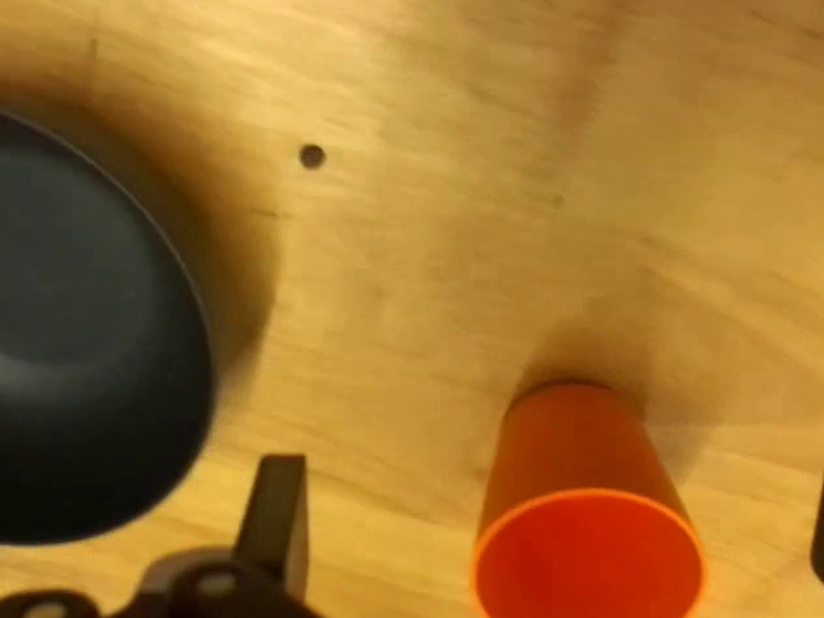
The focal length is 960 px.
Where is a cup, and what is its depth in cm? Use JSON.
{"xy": [586, 557], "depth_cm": 36.9}
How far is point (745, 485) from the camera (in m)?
0.39
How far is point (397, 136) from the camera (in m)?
0.33
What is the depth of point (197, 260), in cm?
30.4
